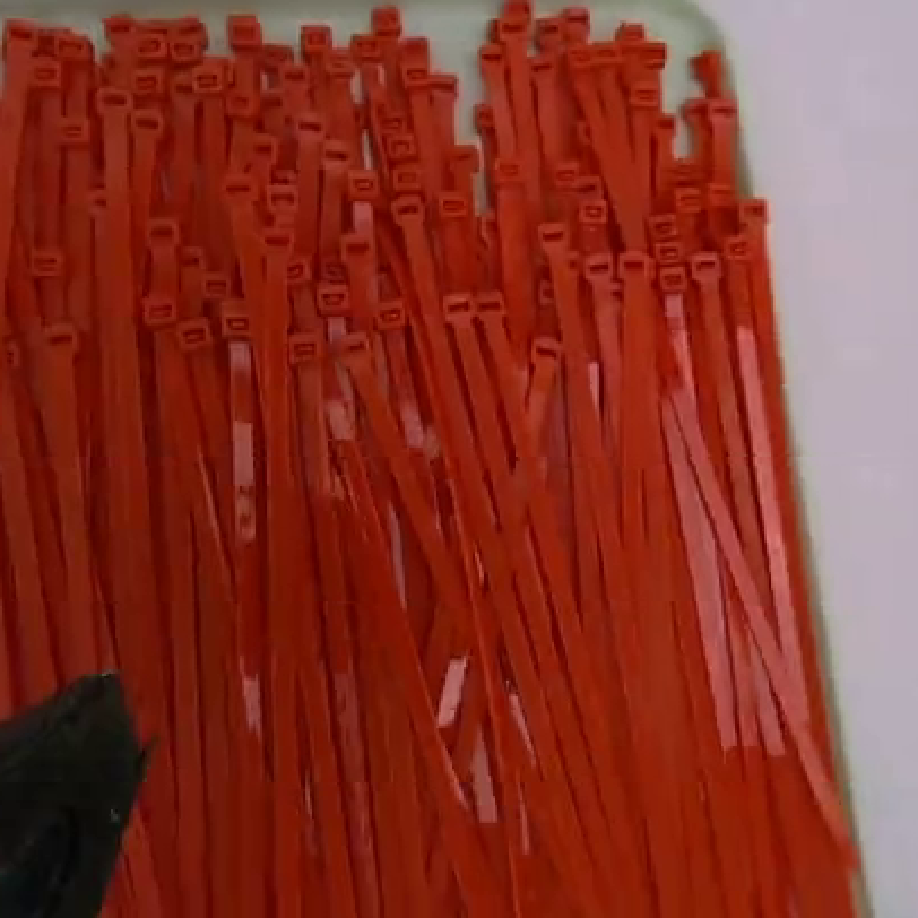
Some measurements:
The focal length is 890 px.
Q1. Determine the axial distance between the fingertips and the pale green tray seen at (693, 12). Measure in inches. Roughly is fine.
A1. 10

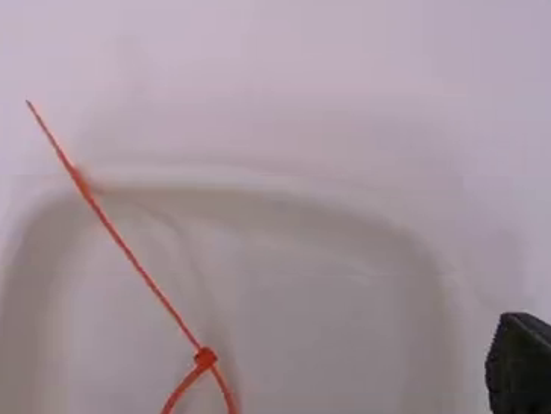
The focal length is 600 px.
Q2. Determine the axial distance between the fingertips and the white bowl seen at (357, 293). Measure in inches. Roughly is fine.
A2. 5

